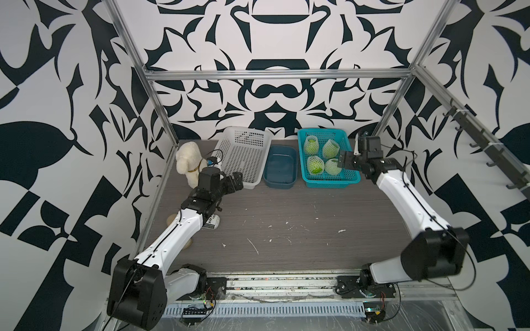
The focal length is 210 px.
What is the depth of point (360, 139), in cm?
66.2
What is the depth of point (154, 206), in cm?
102.1
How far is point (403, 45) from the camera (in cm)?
87.4
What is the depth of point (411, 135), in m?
0.96
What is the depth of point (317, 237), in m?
0.88
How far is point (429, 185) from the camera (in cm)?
86.0
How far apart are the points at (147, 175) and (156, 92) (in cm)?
40.5
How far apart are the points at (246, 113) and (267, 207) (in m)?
0.51
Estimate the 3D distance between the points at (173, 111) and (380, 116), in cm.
112.7
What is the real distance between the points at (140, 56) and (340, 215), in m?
1.11
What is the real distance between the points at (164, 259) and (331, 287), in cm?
61.7
